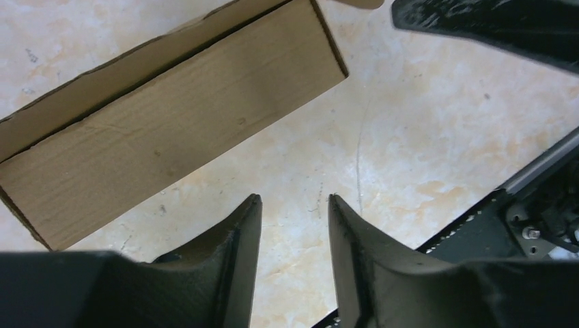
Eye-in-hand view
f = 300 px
Q1. How far into the scene is point 423,186, counting from the camera? Report lengths in m.
A1. About 0.28 m

Q2. Measure how far point 365,162 and point 423,186 are from each other. Report lengths in m.
A2. About 0.06 m

Q3. Estimate how far from the lens point 87,234 is. Report lengths in m.
A3. About 0.15 m

Q4. How much distance separates the camera from point 265,165? Report lengths in m.
A4. About 0.25 m

Q5. checking depth order, point 365,162 or point 512,50 nearer the camera?
A5. Point 512,50

Q6. Point 200,96 — depth? Report lengths in m.
A6. About 0.15 m

Q7. Could you tell me how far apart point 265,165 and point 200,96 really are? Report lengths in m.
A7. About 0.11 m

Q8. Estimate, in the real 3D scene, the distance from point 447,133 to point 87,234. Report lengths in m.
A8. About 0.29 m

